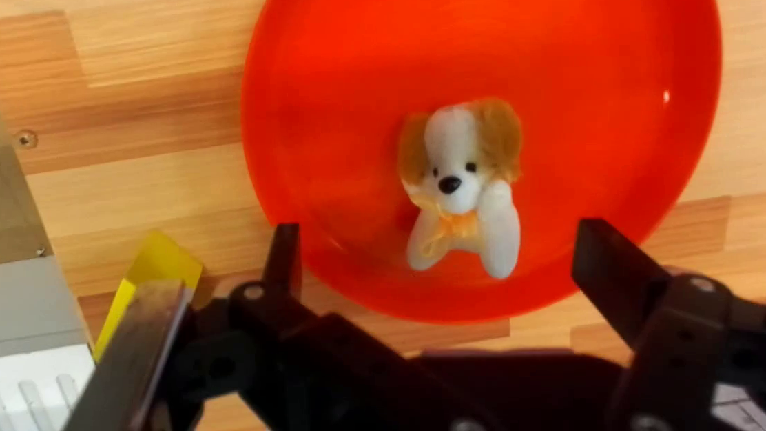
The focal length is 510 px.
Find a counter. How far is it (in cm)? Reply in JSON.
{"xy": [168, 190], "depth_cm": 22.3}
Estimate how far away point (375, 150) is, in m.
0.216
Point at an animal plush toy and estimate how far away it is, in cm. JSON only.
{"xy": [461, 199], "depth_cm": 19.7}
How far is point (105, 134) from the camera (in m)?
0.213
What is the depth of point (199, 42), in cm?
20.2
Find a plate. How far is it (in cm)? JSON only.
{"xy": [340, 73], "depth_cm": 20.4}
